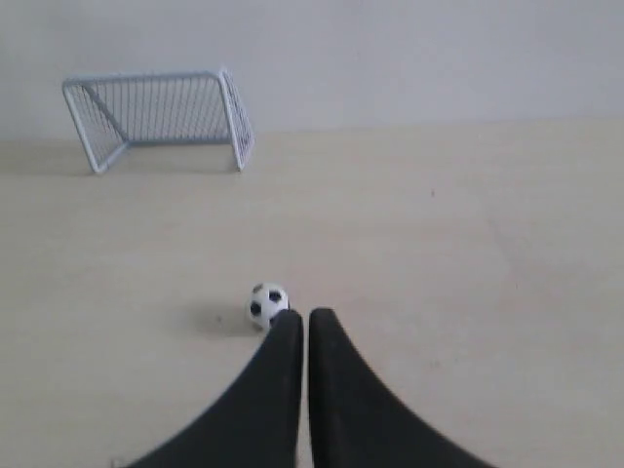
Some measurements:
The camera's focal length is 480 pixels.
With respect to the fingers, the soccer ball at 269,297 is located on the left.
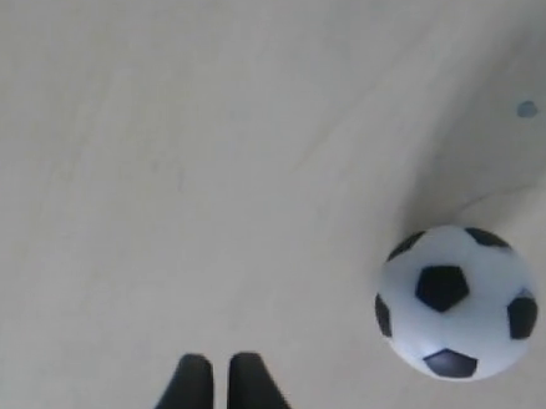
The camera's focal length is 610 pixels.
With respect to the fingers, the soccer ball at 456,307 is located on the right.
